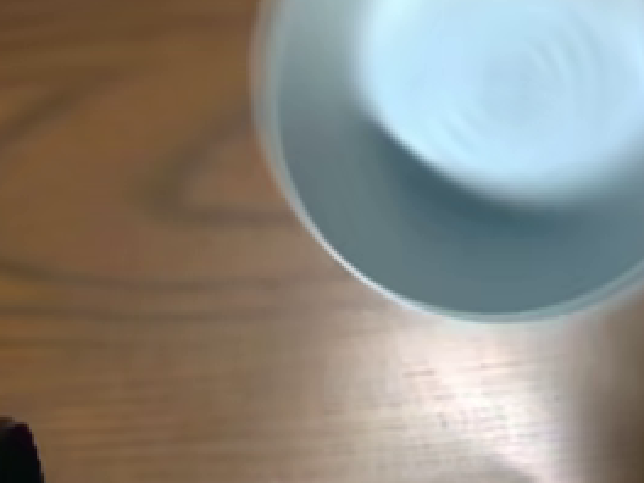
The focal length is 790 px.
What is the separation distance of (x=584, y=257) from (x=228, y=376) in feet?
0.439

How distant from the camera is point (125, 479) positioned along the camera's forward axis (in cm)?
31.8

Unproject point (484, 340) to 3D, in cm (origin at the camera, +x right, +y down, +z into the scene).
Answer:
(5.3, 3.2, 25.6)

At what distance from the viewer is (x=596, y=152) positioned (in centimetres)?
23.0

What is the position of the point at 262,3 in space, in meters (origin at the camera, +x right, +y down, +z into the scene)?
(-0.019, -0.076, 0.253)

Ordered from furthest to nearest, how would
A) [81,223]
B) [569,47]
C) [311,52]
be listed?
[81,223]
[311,52]
[569,47]

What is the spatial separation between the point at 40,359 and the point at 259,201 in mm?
115

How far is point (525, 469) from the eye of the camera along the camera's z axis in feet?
0.860

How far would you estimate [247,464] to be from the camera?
0.977 ft

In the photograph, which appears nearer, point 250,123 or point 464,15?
point 464,15

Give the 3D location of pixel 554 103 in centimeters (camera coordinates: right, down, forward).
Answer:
(7.0, -4.1, 23.0)

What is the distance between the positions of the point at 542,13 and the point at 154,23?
12.7 centimetres

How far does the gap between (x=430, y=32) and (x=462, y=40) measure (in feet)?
0.033

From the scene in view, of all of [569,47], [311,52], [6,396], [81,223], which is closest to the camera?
[569,47]

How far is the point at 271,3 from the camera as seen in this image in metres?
0.252

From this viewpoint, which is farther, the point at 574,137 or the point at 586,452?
the point at 586,452

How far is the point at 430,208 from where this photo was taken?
0.808 feet

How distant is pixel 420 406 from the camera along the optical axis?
0.884ft

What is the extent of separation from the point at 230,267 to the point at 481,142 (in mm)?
98

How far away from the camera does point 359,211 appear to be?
0.791 ft

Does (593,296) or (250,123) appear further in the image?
(250,123)

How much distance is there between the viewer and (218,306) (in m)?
0.285

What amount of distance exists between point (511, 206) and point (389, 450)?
9.7 centimetres
